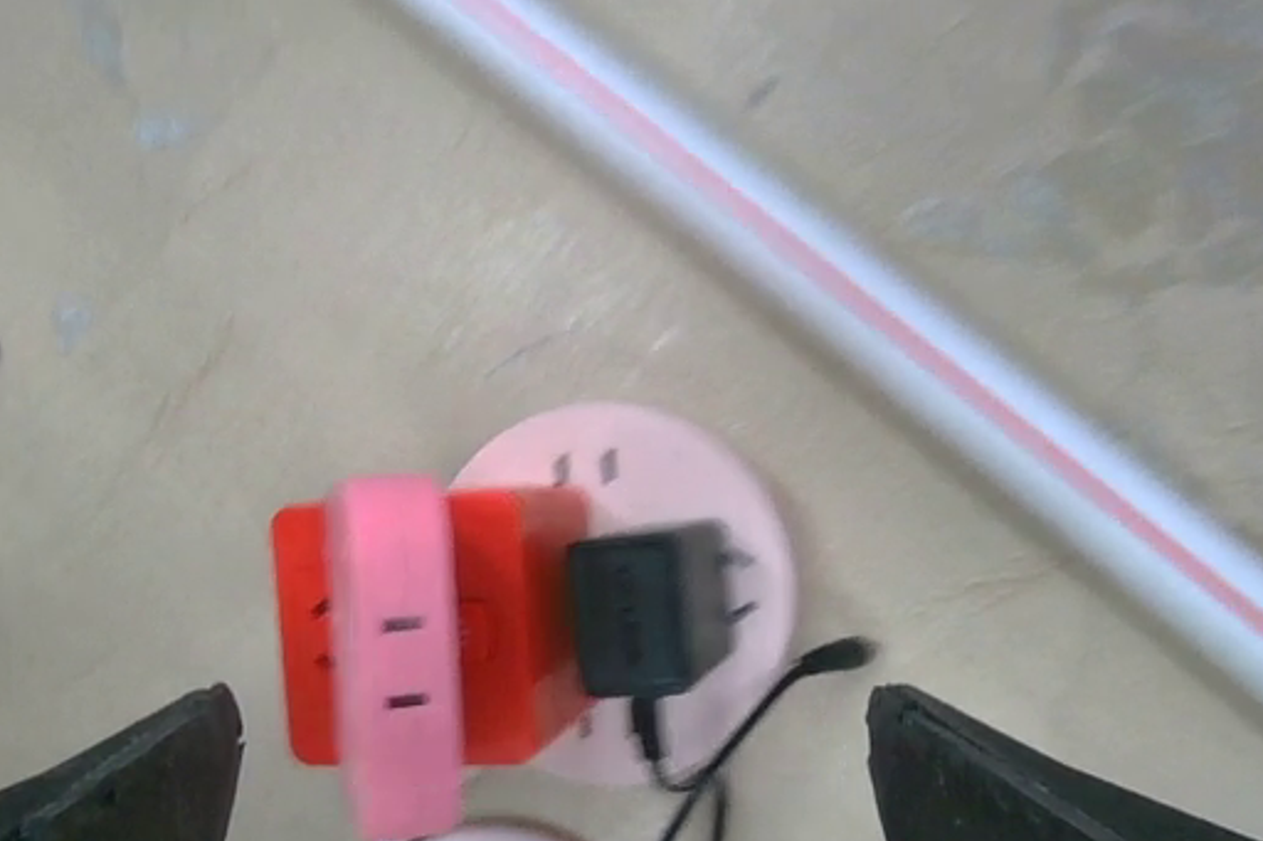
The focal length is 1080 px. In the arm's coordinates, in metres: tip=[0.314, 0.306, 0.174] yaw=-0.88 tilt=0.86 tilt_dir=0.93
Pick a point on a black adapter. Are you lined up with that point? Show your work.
Black adapter: at (640, 575)
Spot straight below the gripper: (634, 668)
Error right in the picture ≈ -0.002 m
Error up in the picture ≈ 0.017 m
Picture right, in the arm's axes = (cos(yaw), sin(yaw)) = (cos(-0.88), sin(-0.88)) = (0.637, -0.771)
Picture up, in the arm's axes = (-sin(yaw), cos(yaw)) = (0.771, 0.637)
Move = error right × picture right + error up × picture up = -0.002 × (0.637, -0.771) + 0.017 × (0.771, 0.637) = (0.012, 0.012) m
Goal = tip + move = (0.314, 0.306) + (0.012, 0.012) = (0.326, 0.318) m
Distance to move = √(0.012² + 0.012²) = 0.017 m
Lined up (within 0.02 m)? 0.017 < 0.02, so yes
